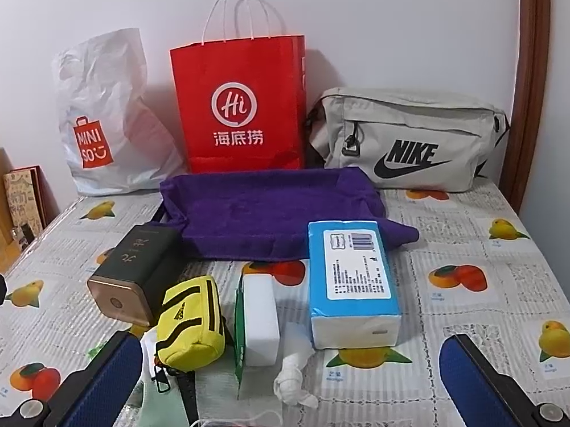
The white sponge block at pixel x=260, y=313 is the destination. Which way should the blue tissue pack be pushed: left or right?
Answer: Left
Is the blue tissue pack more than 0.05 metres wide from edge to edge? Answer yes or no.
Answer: Yes
